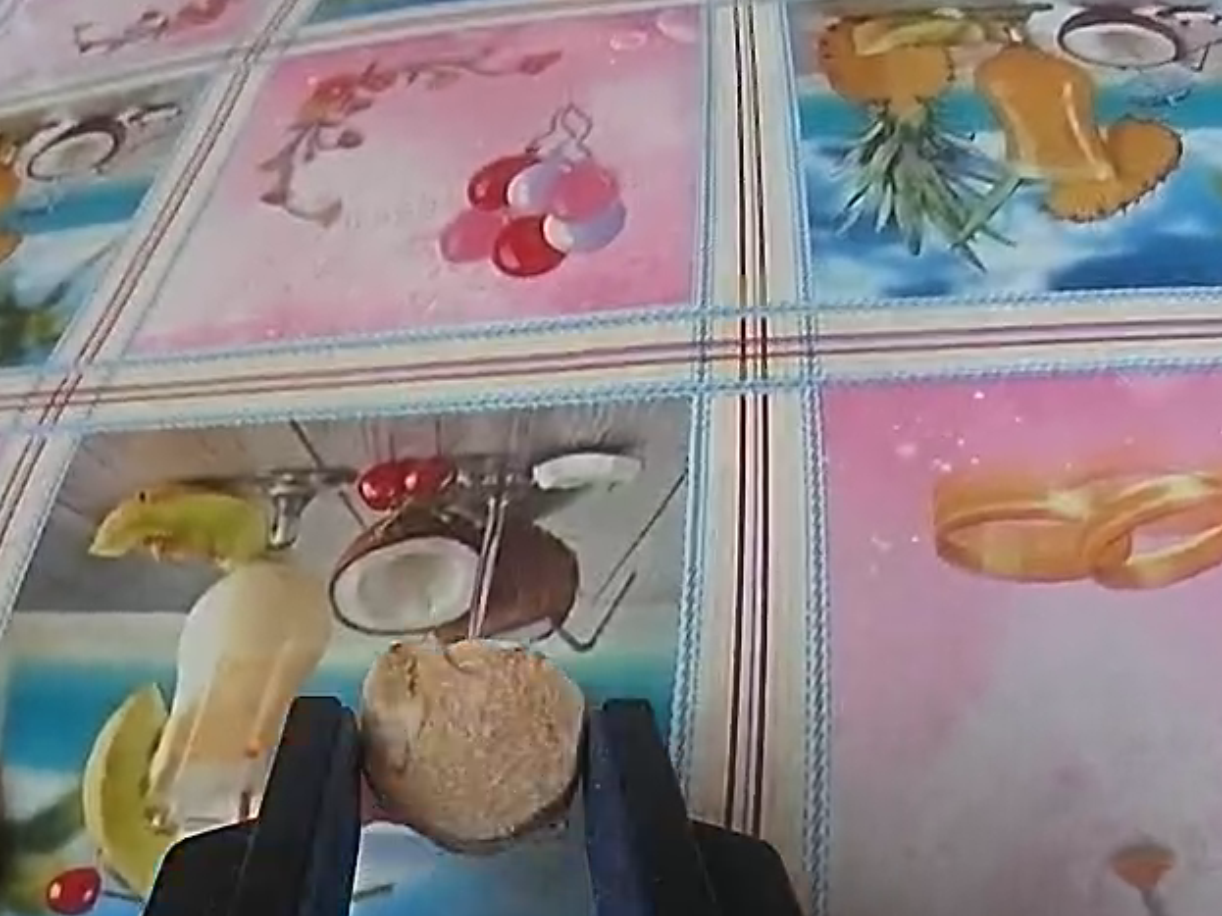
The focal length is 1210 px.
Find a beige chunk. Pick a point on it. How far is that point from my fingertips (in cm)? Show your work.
Where the fingertips would meet: at (467, 755), depth ≈ 12.9 cm
Beige chunk: at (471, 728), depth ≈ 12.1 cm
Ahead = object depth - fingertip depth = 12.1 - 12.9 = -0.8 cm
Right of the fingertips ≈ 0.0 cm
Down from the fingertips ≈ -0.5 cm
Straight-line distance = √(ahead² + right² + down²) = √((-0.8)² + 0.0² + (-0.5)²) = 0.9 cm
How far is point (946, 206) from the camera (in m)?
0.229
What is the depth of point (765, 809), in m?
0.154
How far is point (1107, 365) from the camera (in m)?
0.189
